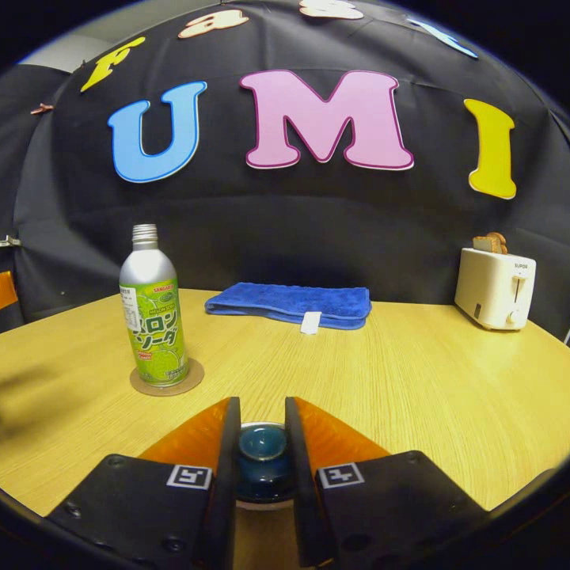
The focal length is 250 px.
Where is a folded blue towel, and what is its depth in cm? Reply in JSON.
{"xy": [291, 304], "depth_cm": 57.5}
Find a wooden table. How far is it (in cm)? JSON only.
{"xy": [426, 380], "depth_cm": 26.2}
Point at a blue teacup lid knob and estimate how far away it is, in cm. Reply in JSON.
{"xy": [262, 448], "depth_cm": 9.3}
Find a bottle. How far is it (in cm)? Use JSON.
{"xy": [153, 317], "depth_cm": 25.1}
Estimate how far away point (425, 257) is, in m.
0.542
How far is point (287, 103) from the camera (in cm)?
43.3
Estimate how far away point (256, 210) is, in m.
0.604
